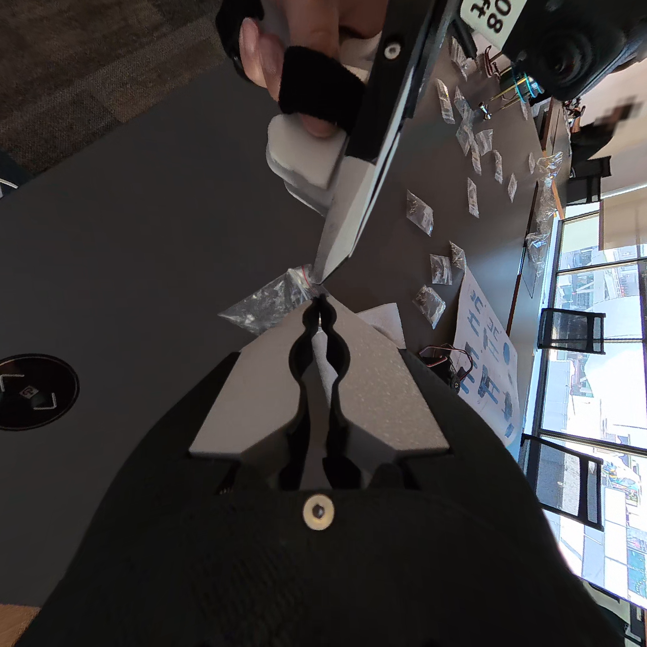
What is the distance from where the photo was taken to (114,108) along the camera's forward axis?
1.016 m

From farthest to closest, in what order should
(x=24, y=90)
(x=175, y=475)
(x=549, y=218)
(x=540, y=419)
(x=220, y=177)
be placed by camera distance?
(x=540, y=419), (x=24, y=90), (x=549, y=218), (x=220, y=177), (x=175, y=475)

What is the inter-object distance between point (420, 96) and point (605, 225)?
5524 millimetres

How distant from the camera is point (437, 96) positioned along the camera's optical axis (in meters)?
0.417

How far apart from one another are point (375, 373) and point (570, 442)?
389.9 centimetres

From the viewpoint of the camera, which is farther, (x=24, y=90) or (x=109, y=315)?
(x=24, y=90)

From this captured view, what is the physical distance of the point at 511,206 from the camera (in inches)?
24.59

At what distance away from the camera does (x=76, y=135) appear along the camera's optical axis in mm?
946

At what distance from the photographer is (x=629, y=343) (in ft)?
9.810

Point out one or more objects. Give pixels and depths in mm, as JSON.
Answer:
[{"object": "bag", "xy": [269, 304], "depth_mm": 176}, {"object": "printed sheet", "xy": [486, 353], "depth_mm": 465}]

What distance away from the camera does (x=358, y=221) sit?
139 mm

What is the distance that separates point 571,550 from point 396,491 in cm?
371.0

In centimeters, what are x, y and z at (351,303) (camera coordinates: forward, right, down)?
(27.2, 2.9, -2.0)

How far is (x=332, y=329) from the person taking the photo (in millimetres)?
107

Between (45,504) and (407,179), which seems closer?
(45,504)

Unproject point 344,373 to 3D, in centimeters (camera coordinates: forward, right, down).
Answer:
(8.7, 0.7, 1.6)

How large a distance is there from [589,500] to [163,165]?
2663 millimetres

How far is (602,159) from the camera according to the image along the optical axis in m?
3.035
